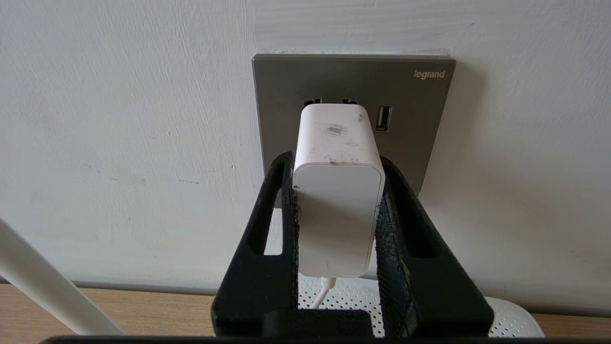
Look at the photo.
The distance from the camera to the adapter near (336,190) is 103 millimeters.
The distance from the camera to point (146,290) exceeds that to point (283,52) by 123 millimeters.
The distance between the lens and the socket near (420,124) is 141 millimeters.
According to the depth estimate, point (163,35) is 132 millimeters from the camera.
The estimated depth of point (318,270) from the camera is 128 millimeters.
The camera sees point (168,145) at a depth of 167 millimeters.
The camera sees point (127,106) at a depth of 155 millimeters.
